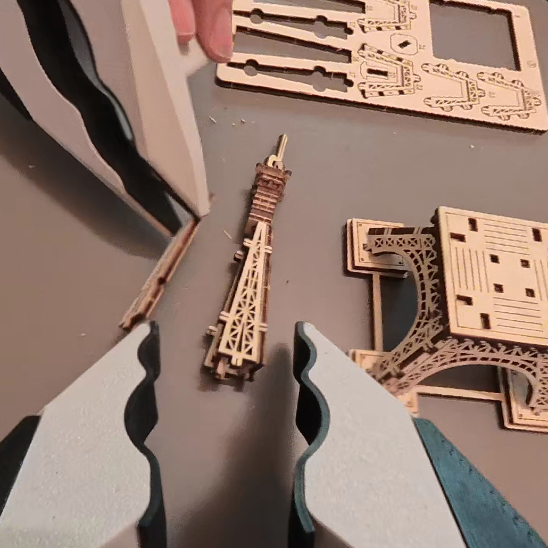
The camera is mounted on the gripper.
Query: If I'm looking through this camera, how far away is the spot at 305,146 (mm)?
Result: 218 mm or so.
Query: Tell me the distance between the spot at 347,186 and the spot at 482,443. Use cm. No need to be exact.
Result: Looks like 12 cm.
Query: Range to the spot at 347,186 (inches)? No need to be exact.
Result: Somewhere near 8 in.
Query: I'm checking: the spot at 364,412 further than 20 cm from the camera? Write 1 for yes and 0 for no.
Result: 0
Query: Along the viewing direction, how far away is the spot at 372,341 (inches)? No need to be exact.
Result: The camera is 7 in from the spot at 372,341.
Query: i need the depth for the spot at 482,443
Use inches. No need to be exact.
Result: The spot at 482,443 sits about 6 in away.
